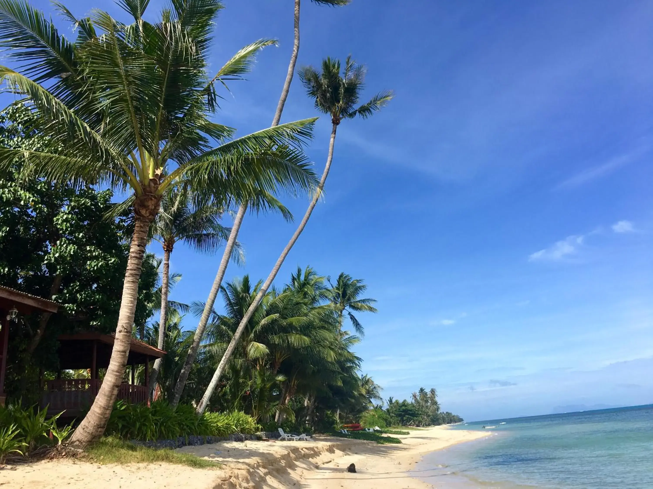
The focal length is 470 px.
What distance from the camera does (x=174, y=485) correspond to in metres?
7.46

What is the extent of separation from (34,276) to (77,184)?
3.16 m

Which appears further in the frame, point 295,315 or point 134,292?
point 295,315

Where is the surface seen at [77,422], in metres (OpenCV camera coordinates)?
(-6.39, 4.58, 12.00)

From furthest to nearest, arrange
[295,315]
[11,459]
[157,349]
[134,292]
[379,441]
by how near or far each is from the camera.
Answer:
[379,441] → [295,315] → [157,349] → [134,292] → [11,459]

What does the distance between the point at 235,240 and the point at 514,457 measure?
1936 cm

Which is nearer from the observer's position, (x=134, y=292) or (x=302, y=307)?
(x=134, y=292)

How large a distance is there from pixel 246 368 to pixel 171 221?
816cm

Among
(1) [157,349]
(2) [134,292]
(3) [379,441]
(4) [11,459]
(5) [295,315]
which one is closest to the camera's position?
(4) [11,459]

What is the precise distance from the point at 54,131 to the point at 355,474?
13255 mm

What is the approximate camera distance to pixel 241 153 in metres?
9.41

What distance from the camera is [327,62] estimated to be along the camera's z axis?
68.3 feet

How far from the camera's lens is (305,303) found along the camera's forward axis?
26172 millimetres

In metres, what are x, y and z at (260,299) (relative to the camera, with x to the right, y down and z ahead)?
(-2.53, 2.12, 17.98)

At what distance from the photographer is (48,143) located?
9.71 meters

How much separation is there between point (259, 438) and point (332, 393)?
17.4 meters

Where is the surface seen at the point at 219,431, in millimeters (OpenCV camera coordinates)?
(-3278, 5749, 14391)

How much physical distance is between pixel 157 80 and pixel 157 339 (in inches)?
702

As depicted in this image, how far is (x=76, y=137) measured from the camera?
351 inches

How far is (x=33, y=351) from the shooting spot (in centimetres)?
1175

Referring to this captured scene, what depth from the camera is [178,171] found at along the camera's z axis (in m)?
9.64

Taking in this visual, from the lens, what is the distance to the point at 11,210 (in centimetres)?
1093

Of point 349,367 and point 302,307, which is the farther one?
point 349,367
